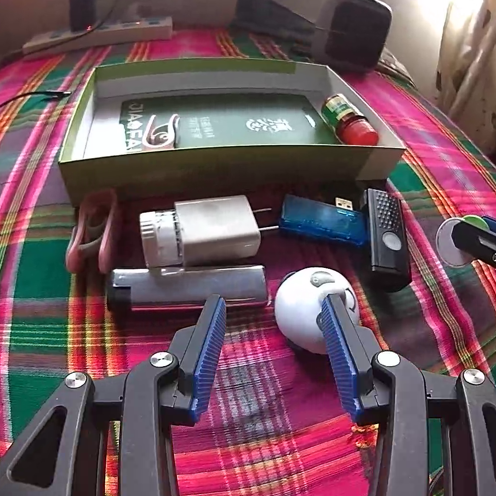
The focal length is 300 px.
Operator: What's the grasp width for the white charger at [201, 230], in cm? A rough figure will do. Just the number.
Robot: 3
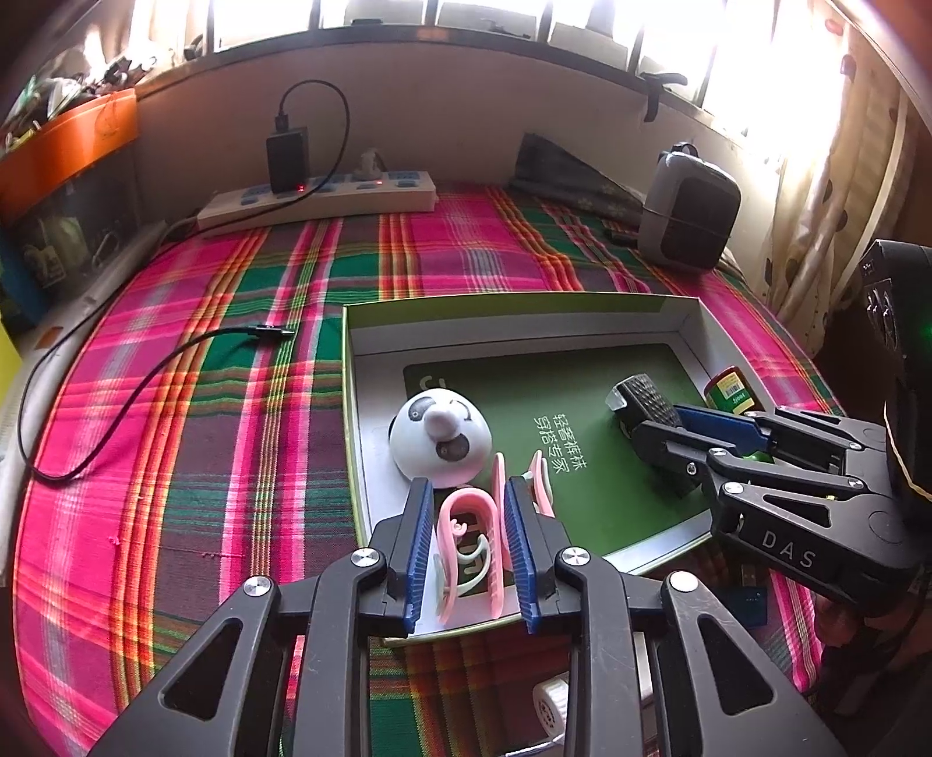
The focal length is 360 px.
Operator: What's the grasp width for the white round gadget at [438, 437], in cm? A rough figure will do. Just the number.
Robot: 4
